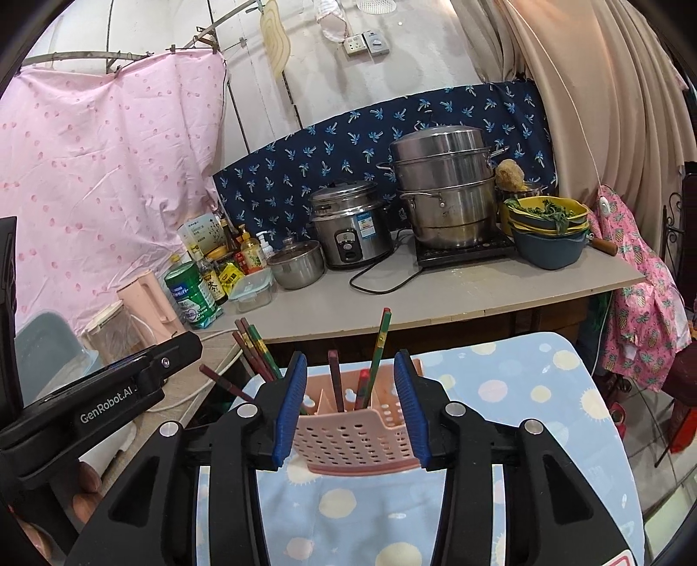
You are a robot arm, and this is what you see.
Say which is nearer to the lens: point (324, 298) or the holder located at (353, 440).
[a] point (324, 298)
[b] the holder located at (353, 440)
b

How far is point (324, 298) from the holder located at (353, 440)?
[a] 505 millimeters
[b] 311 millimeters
a

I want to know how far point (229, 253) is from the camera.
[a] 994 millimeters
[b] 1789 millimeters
a

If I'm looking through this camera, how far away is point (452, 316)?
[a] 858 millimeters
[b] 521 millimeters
b

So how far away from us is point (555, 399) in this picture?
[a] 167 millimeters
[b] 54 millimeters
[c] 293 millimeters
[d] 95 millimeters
c

